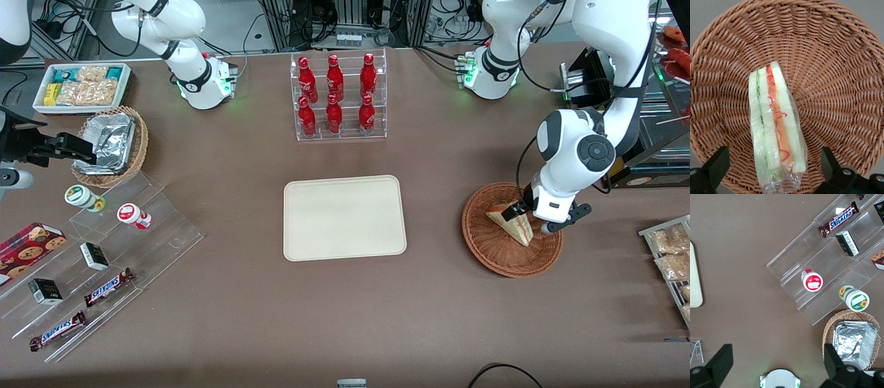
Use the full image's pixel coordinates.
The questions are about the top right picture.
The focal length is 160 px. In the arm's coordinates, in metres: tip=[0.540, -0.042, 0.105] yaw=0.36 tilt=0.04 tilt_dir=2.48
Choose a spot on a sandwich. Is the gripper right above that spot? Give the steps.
Sandwich: pixel (775, 129)
Spot straight below the gripper: (776, 149)
Gap right in the picture ≈ 0.000 m
Gap up in the picture ≈ 0.022 m
Picture right, in the arm's axes = (cos(yaw), sin(yaw)) = (cos(0.36), sin(0.36)) = (0.936, 0.352)
Picture up, in the arm's axes = (-sin(yaw), cos(yaw)) = (-0.352, 0.936)
Move = gap right · picture right + gap up · picture up = 0.000 · (0.936, 0.352) + 0.022 · (-0.352, 0.936) = (-0.008, 0.021) m
New position = tip + move = (0.540, -0.042) + (-0.008, 0.021) = (0.532, -0.021) m
Length of the move = √((-0.008)² + 0.021²) = 0.022 m
Lined up (within 0.02 m)? 0.022 ≥ 0.02, so no
